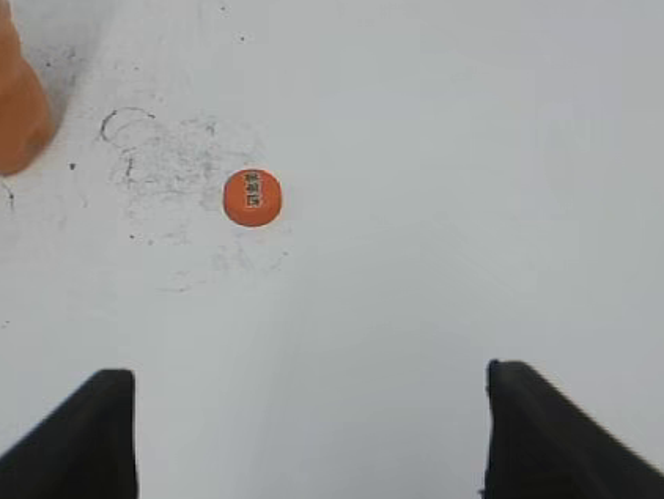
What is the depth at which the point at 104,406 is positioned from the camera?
0.10 metres

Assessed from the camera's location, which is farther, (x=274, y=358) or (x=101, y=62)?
(x=101, y=62)

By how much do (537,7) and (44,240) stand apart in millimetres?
333

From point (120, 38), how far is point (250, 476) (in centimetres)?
27.2

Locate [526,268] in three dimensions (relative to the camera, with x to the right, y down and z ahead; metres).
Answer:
(0.098, 0.010, 0.390)

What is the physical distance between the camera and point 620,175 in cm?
42.9

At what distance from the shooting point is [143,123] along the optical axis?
1.383 ft

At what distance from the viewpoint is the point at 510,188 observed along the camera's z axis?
1.370 feet

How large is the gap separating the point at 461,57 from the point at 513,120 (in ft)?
0.18

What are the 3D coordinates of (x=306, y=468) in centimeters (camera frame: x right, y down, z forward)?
(-1.1, 9.2, 32.4)

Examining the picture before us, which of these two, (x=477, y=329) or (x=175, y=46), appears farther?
(x=175, y=46)

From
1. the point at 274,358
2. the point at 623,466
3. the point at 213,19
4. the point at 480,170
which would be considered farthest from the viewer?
the point at 213,19

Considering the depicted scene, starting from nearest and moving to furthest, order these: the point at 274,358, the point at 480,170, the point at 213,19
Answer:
the point at 274,358 → the point at 480,170 → the point at 213,19

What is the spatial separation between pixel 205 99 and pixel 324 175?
0.275 feet

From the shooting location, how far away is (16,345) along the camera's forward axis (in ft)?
1.12

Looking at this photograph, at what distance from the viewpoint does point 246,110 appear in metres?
0.43

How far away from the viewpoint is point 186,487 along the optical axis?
0.32m

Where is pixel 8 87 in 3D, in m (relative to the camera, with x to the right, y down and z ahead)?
(-0.148, -0.074, 0.356)

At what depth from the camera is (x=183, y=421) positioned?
331 millimetres

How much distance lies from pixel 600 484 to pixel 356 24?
0.43 m

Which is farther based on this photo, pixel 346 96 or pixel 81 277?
pixel 346 96

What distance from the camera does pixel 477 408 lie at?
13.61 inches

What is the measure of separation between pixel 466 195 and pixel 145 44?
0.21m
